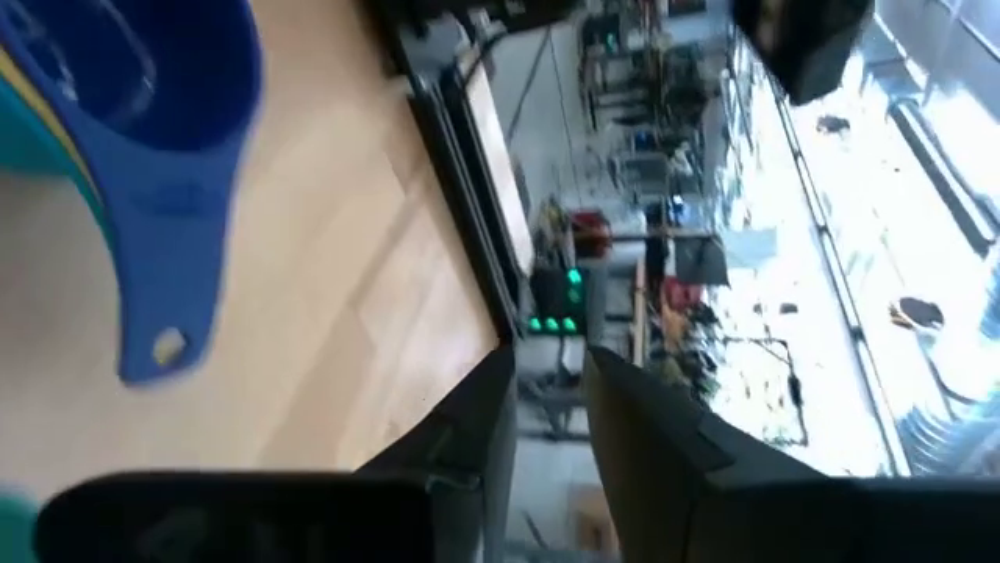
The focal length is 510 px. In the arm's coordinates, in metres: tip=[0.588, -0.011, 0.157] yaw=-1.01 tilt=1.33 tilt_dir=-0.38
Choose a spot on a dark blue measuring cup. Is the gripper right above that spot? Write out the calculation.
Dark blue measuring cup: at (130, 72)
Going straight down, the gripper lands at: (153, 373)
Gap right in the picture ≈ -0.003 m
Gap up in the picture ≈ 0.104 m
Picture right, in the arm's axes = (cos(yaw), sin(yaw)) = (cos(-1.01), sin(-1.01)) = (0.532, -0.847)
Picture up, in the arm's axes = (-sin(yaw), cos(yaw)) = (0.847, 0.532)
Move = gap right × picture right + gap up × picture up = -0.003 × (0.532, -0.847) + 0.104 × (0.847, 0.532) = (0.086, 0.058) m
Target = tip + move = (0.588, -0.011) + (0.086, 0.058) = (0.674, 0.047) m
Length of the move = √(0.086² + 0.058²) = 0.104 m
Lined up (within 0.02 m)? 0.104 ≥ 0.02, so no
